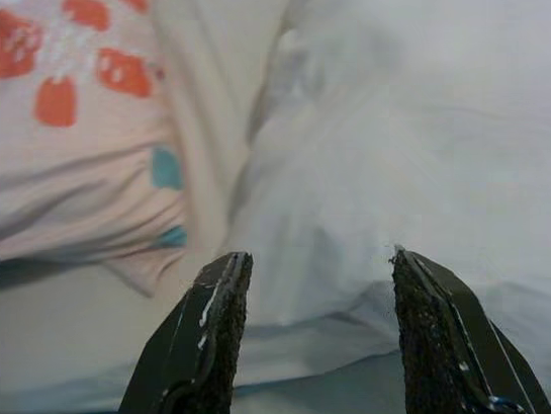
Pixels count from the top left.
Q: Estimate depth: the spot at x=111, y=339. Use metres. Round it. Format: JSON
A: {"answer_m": 0.43}
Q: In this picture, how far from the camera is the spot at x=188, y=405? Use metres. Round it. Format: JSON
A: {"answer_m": 0.07}
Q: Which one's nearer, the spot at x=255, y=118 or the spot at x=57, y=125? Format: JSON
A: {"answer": "spot at x=57, y=125"}
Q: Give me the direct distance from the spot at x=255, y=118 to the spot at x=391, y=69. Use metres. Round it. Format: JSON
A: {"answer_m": 0.25}
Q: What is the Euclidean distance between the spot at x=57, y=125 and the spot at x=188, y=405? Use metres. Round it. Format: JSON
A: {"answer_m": 0.41}
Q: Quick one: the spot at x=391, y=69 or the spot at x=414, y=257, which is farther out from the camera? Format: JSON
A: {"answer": "spot at x=391, y=69"}
